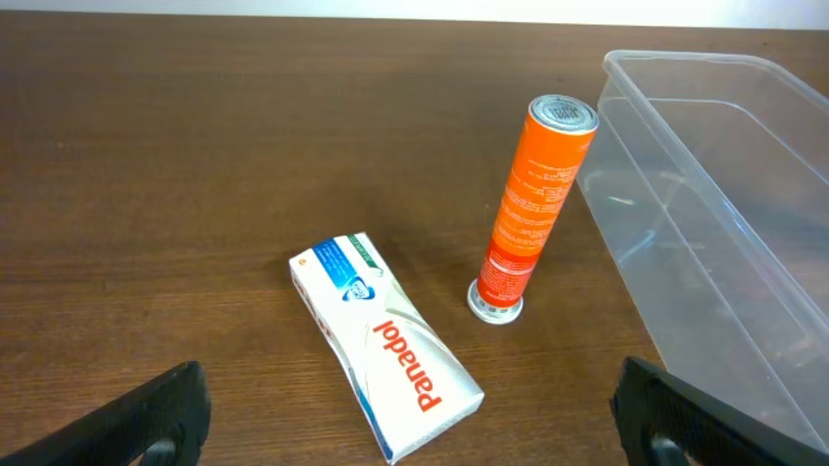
Estimate the distance from the fingertips to the upright orange tube at pixel (534, 205). I need it in centimeters. Return JSON.
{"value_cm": 11.4}

I need to center on the glossy white carton at pixel (385, 348). Shift left or right? Return JSON.
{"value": "left"}

How much does the wrist need to advance for the fingertips to be even with the glossy white carton at pixel (385, 348) (centimeters)? Return JSON.
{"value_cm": 9.0}

